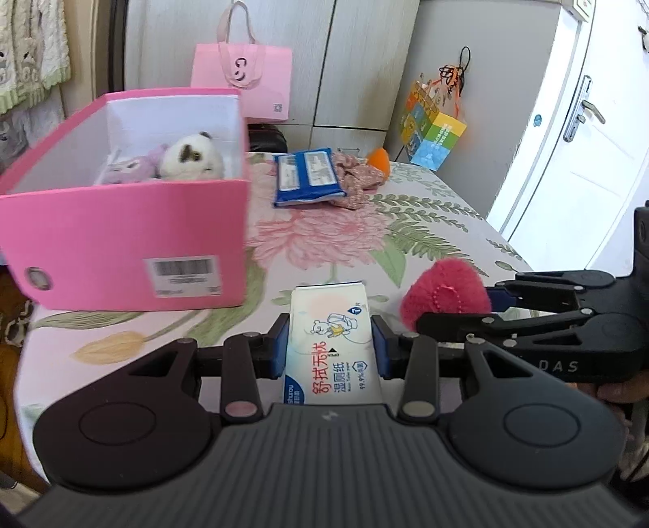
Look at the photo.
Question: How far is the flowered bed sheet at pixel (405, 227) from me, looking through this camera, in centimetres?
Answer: 36.7 cm

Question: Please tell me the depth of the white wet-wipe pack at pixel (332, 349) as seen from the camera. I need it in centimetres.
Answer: 13.1 cm

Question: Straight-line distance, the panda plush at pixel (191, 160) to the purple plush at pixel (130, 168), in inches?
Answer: 3.4 in

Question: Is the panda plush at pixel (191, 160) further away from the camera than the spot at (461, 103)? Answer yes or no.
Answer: No

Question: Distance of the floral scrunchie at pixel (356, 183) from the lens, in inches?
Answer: 15.1 in

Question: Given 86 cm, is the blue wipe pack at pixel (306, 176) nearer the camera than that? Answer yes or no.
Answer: Yes

